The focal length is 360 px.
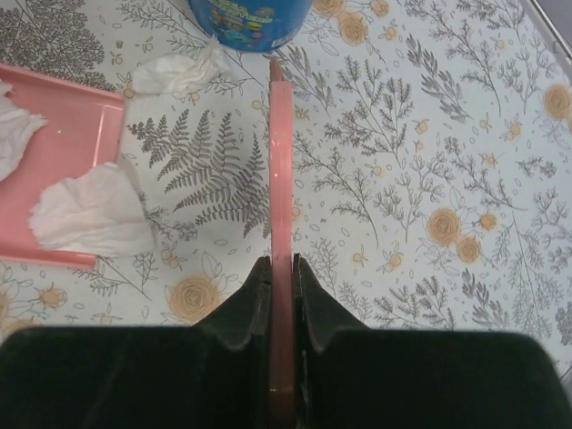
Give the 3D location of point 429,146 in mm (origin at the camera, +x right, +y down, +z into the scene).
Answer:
(150, -71, 372)

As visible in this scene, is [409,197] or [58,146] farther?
[409,197]

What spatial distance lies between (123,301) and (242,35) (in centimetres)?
25.0

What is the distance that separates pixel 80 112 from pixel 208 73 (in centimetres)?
11.3

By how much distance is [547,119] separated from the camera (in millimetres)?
402

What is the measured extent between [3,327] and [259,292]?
12.11 inches

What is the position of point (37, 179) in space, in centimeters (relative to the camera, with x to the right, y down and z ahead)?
(-19.9, -2.8, 28.5)

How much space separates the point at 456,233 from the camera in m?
0.381

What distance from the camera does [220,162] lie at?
0.328 m

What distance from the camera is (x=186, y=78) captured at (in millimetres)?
319

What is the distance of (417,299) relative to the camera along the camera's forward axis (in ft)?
1.225

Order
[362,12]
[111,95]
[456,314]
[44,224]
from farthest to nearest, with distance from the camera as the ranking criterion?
[456,314] → [362,12] → [111,95] → [44,224]

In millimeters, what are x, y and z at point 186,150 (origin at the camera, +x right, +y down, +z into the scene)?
(-89, -57, 321)

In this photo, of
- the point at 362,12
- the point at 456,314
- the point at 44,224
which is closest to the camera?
the point at 44,224

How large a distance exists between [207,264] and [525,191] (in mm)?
356

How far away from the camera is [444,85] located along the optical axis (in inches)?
14.71

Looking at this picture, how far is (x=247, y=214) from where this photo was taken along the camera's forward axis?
0.334 meters

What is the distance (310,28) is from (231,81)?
93 mm

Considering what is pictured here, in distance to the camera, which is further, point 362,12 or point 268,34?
point 362,12

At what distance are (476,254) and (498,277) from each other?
3.9cm

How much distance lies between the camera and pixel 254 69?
332mm

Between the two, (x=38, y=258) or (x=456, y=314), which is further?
(x=456, y=314)

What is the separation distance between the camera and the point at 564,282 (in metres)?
0.413
